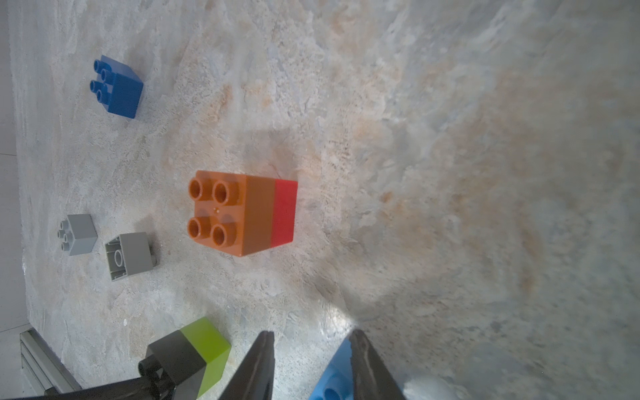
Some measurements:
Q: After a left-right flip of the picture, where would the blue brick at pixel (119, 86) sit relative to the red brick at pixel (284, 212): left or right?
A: right
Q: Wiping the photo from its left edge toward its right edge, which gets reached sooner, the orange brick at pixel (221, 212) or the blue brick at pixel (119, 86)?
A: the blue brick
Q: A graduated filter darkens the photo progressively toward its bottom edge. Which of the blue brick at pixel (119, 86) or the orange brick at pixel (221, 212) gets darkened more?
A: the orange brick
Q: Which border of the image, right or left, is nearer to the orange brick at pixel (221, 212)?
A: left
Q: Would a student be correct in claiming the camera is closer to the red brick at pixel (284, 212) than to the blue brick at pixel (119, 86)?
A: yes
